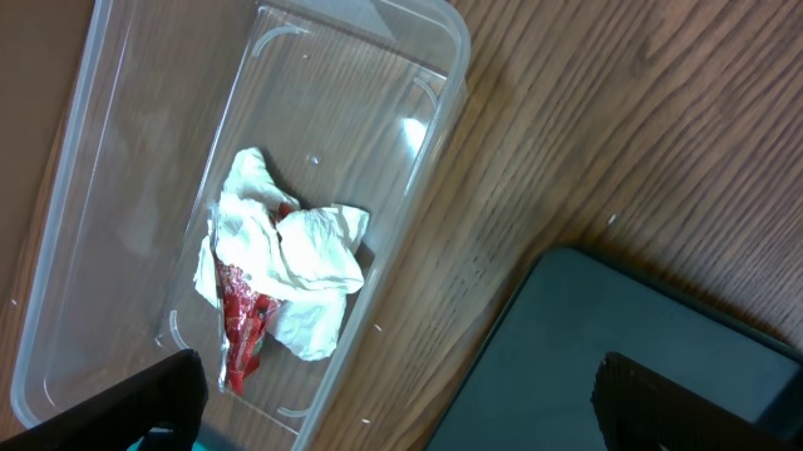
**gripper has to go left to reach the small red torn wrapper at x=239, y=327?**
Yes

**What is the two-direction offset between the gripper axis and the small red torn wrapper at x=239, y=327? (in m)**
Shift 0.111 m left and 0.111 m down.

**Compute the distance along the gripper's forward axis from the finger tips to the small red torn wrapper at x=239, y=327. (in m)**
Still 0.153 m.

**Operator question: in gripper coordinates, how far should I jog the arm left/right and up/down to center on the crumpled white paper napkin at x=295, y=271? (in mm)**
Shift 67 mm left and 66 mm down.

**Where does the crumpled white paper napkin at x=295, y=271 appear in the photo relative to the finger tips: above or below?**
The crumpled white paper napkin at x=295, y=271 appears above the finger tips in the photo.

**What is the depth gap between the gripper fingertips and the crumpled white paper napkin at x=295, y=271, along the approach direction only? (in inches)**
Still 6.1 in.

